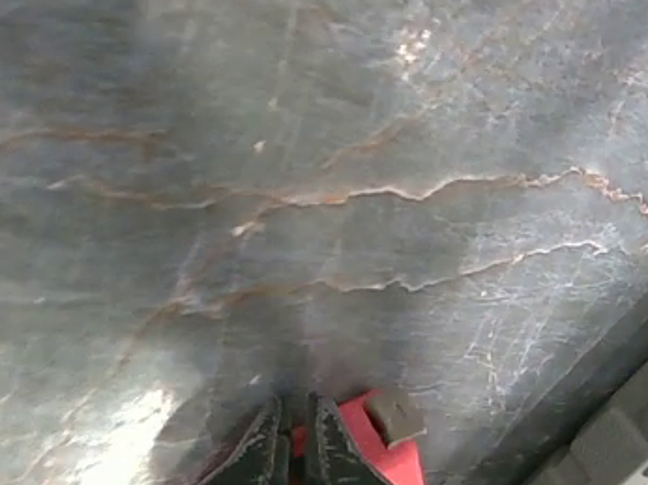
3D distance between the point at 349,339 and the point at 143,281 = 5cm.
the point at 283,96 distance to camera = 11cm.
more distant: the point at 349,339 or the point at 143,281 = The point at 349,339.
